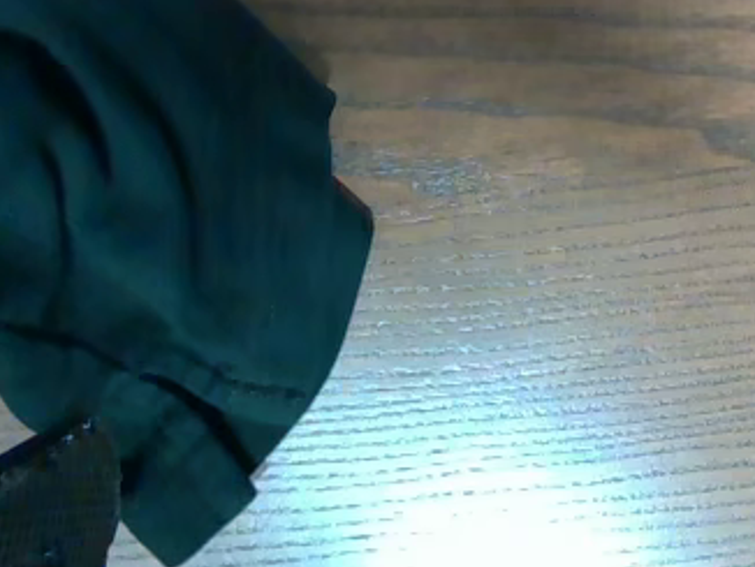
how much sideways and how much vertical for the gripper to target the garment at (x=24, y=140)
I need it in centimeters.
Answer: 9.7 centimeters left, then 0.8 centimeters up.
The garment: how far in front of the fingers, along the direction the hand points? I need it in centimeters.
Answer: 8.4 centimeters.
